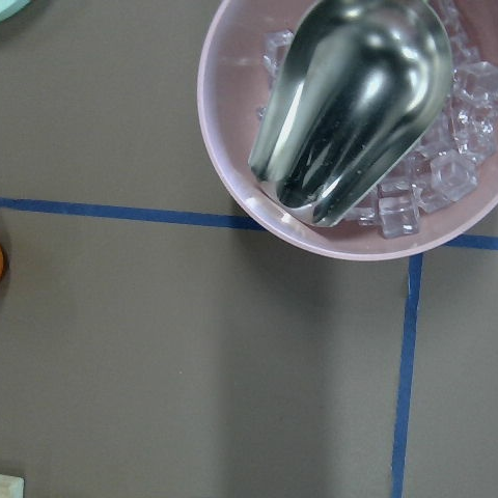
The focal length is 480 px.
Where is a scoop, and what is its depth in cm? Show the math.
Location: (362, 85)
Endpoints: (279, 75), (420, 135)
Size in the image = sqrt((420 - 279)**2 + (135 - 75)**2) = 153 px
Actual size ~ 9.3 cm
Distance = focal length * actual size / size in the image = 480 * 9.3 / 153 = 29.2 cm
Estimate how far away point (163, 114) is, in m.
0.391
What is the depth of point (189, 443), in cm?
38.7
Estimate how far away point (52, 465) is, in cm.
39.9
